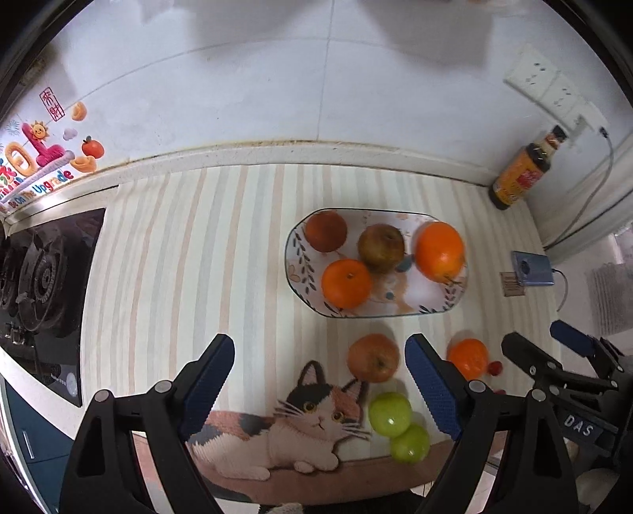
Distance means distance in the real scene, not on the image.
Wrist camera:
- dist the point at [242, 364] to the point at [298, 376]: 3.0 inches
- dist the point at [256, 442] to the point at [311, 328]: 7.1 inches
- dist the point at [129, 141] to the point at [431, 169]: 22.8 inches
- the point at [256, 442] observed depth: 10.1 inches
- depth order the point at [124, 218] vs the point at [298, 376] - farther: the point at [124, 218]
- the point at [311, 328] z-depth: 12.4 inches
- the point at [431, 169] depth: 16.3 inches
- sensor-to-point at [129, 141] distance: 11.6 inches
